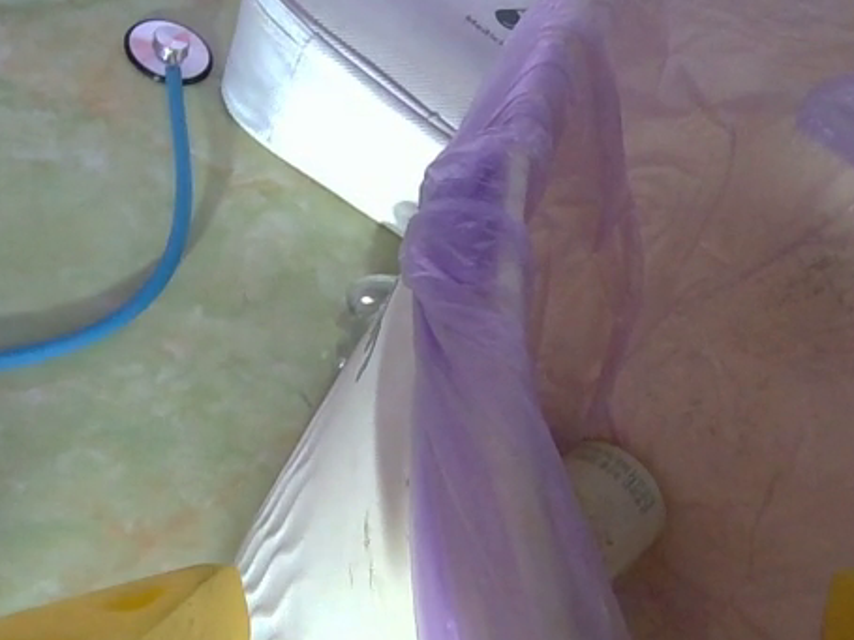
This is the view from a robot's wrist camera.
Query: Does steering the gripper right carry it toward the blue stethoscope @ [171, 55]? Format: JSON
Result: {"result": false}
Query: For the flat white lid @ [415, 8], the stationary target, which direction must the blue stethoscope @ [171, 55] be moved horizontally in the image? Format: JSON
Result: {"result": "right"}
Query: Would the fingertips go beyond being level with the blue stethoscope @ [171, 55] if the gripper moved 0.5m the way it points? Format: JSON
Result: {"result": true}
